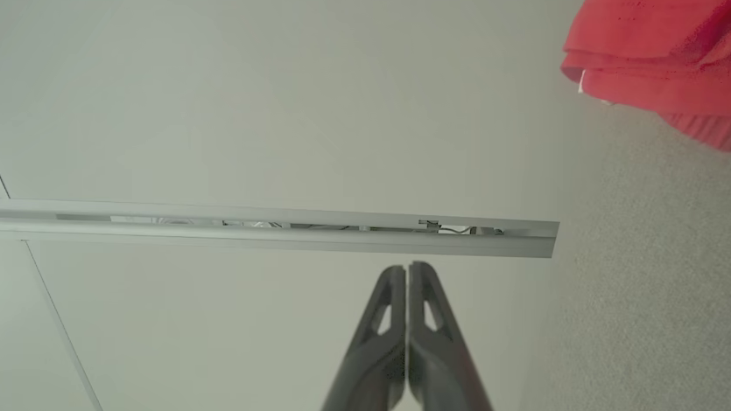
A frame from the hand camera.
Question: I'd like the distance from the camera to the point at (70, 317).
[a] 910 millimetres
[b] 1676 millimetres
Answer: a

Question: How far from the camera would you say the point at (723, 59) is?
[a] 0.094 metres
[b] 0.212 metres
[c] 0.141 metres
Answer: c

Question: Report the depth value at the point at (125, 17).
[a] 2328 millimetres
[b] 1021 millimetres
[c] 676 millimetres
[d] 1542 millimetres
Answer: c

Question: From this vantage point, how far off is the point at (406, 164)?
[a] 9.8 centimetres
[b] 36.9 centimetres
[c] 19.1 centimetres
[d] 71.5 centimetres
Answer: d

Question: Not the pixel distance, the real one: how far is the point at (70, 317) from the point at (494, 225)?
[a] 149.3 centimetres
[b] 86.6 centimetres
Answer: b

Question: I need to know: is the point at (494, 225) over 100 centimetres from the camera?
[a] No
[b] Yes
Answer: a

